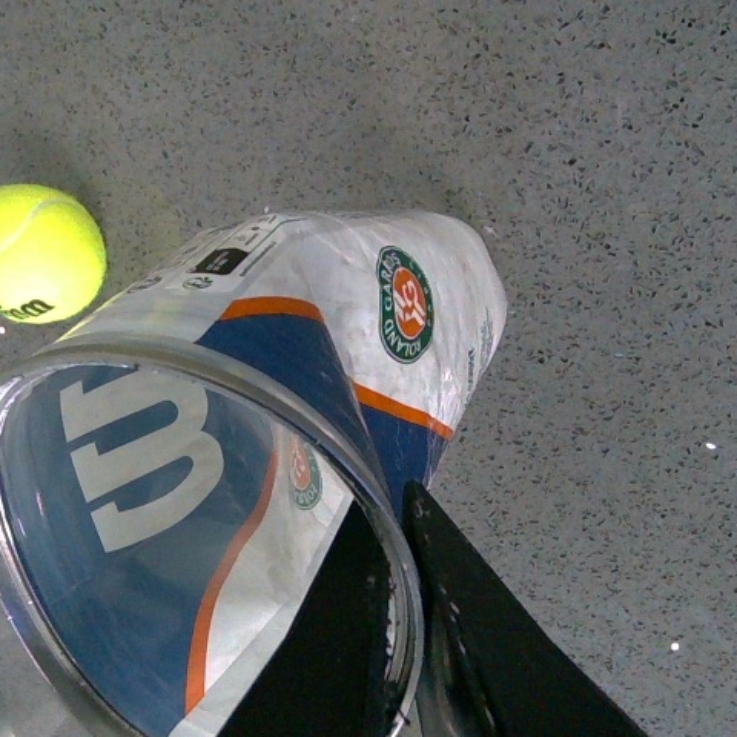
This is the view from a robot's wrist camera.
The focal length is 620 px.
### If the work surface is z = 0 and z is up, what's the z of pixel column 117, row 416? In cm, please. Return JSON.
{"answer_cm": 18}

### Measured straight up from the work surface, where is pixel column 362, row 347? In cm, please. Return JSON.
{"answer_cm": 16}

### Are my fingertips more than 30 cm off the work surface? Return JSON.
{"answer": false}

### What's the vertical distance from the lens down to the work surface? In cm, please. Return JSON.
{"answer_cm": 27}

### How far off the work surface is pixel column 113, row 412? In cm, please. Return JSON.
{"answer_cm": 18}

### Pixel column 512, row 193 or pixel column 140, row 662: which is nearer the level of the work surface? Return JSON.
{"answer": "pixel column 512, row 193"}

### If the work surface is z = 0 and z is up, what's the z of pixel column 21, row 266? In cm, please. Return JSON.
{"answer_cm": 5}

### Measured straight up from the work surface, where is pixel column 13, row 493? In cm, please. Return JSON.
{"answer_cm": 20}

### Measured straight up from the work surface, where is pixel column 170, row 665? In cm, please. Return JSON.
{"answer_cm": 20}

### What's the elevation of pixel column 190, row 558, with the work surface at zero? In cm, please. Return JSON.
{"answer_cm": 18}

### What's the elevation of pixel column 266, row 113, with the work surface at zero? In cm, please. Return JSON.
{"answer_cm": 0}

